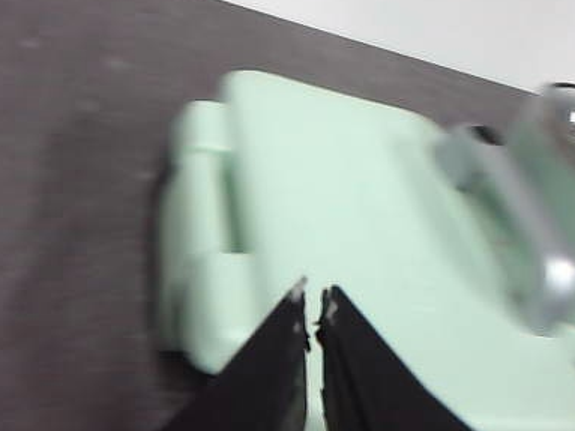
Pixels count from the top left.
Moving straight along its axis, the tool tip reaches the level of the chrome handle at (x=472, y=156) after 26 centimeters.
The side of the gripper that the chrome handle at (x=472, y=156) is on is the right.
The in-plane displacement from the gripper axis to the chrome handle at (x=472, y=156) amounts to 9 centimeters to the right and 7 centimeters down.
